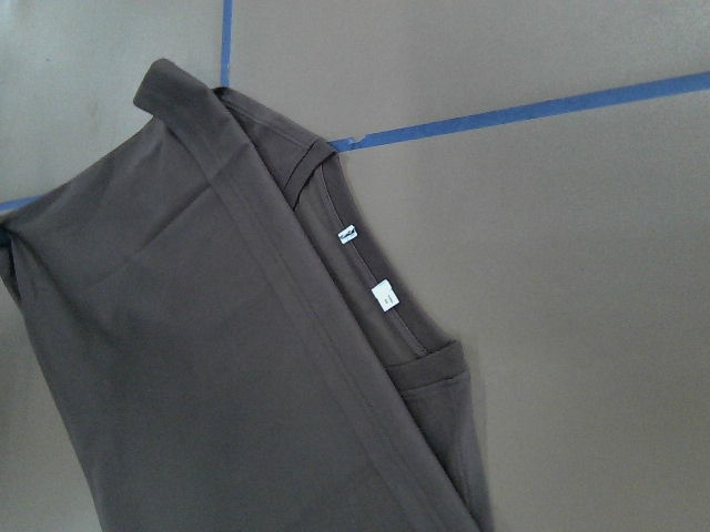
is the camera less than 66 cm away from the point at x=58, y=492 yes
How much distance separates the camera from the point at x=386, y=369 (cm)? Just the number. 34.3
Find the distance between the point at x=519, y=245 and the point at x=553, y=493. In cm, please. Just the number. 14.4
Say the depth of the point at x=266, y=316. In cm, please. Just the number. 39.1
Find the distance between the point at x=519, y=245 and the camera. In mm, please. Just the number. 316
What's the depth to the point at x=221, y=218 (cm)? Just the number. 42.2
